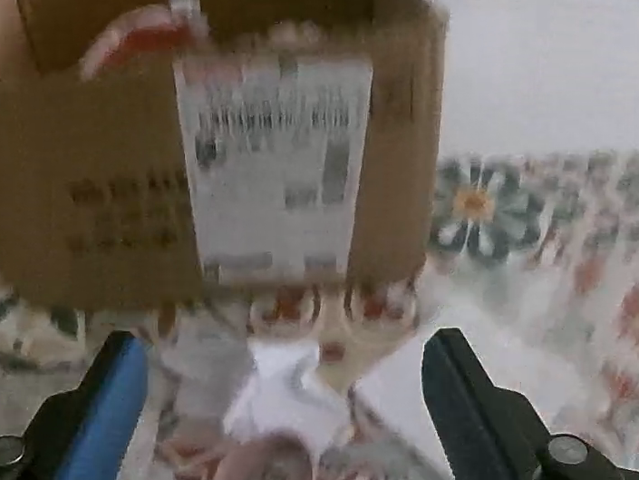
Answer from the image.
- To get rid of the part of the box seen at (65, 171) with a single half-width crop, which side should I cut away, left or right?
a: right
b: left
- b
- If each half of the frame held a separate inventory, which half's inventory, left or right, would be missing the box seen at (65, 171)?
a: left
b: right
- b
